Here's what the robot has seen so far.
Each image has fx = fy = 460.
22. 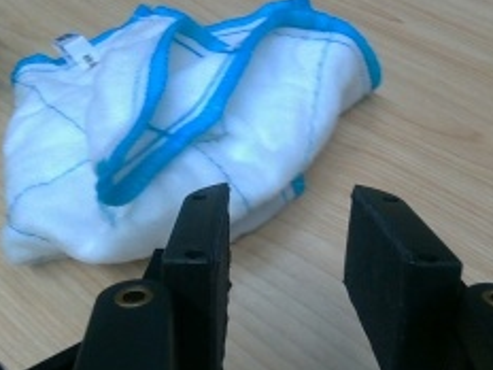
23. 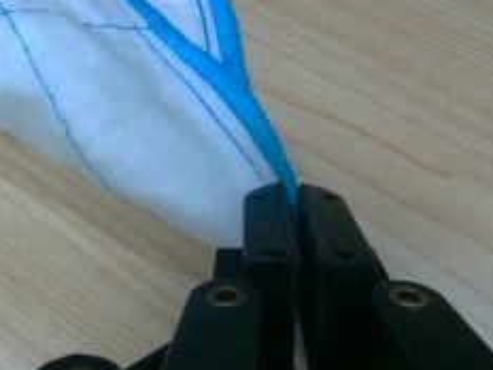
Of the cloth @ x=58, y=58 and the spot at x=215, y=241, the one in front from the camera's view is the spot at x=215, y=241.
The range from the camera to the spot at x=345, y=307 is 7.5 centimeters.
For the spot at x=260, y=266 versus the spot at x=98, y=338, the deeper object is the spot at x=98, y=338.
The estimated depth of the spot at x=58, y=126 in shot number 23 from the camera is 12.5 centimeters.
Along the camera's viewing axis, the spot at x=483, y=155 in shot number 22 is 21.4 centimeters out.
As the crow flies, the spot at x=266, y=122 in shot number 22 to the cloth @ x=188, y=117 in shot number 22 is 3.1 centimeters.
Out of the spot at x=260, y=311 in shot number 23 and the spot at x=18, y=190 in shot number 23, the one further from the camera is the spot at x=18, y=190 in shot number 23.
